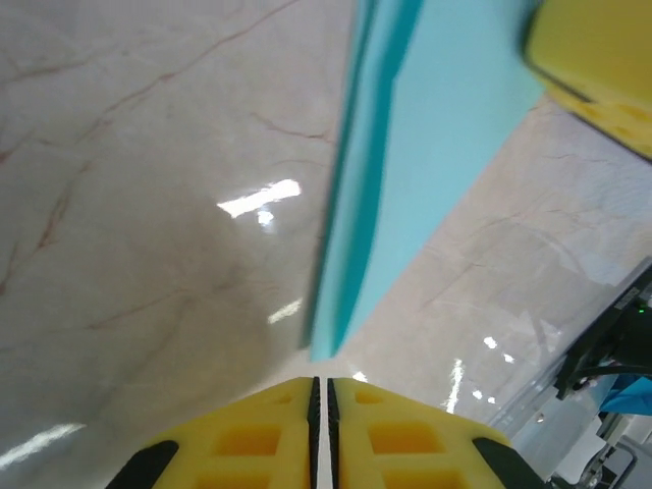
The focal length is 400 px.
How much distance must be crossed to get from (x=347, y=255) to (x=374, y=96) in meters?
0.04

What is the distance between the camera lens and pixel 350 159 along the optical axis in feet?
0.27

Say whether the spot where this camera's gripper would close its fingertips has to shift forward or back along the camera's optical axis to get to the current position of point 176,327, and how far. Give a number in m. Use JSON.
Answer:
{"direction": "back", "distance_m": 0.018}

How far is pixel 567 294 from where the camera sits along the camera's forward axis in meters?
0.25

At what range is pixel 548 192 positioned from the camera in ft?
0.52

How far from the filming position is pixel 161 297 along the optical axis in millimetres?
70

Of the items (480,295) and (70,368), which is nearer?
(70,368)

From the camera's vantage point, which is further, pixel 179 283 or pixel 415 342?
pixel 415 342

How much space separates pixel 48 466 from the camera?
0.07 meters

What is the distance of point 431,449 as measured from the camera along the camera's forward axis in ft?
0.22

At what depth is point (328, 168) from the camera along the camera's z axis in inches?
3.17

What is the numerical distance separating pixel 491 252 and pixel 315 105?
104 millimetres

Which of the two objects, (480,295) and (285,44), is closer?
(285,44)

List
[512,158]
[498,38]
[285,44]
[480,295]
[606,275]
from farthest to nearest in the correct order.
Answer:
1. [606,275]
2. [480,295]
3. [512,158]
4. [498,38]
5. [285,44]

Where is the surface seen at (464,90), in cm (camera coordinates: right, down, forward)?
(3.5, -3.7, 9.6)

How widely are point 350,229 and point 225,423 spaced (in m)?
0.05

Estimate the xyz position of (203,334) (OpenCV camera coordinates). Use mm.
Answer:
(-23, 18, 79)

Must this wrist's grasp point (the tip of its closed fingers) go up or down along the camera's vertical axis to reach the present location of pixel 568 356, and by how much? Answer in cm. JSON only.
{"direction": "down", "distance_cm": 6.1}

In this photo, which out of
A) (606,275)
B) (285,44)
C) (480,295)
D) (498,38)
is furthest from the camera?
(606,275)

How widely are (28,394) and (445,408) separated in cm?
18.2

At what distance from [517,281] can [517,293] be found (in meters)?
0.01

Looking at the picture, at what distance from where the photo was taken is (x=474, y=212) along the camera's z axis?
0.13 m

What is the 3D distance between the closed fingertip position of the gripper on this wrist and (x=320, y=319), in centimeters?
1.9

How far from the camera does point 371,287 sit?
0.11 m

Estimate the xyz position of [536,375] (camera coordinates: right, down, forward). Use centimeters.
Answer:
(16.4, 9.8, 30.1)

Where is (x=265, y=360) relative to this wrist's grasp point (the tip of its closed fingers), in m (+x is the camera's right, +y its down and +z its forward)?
(-0.014, -0.008, 0.002)

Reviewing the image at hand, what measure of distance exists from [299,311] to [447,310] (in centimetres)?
7.4
